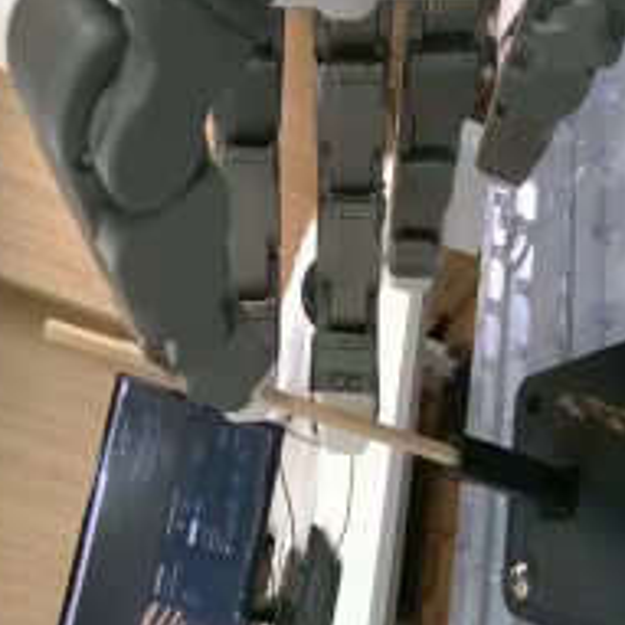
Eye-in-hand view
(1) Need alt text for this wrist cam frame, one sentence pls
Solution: A grey robot hand pinches a thin rod whose end meets a black fitting, with a lit screen in the background.
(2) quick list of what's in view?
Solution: Robot hand, thin rod, black fitting and plate, screen, clear plastic, cables
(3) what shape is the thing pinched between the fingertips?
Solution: It's long, thin and straight, like a dowel.
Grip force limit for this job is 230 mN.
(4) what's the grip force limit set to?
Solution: The grip force limit is 230 mN.
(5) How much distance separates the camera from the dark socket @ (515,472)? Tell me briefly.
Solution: 15.4 cm.
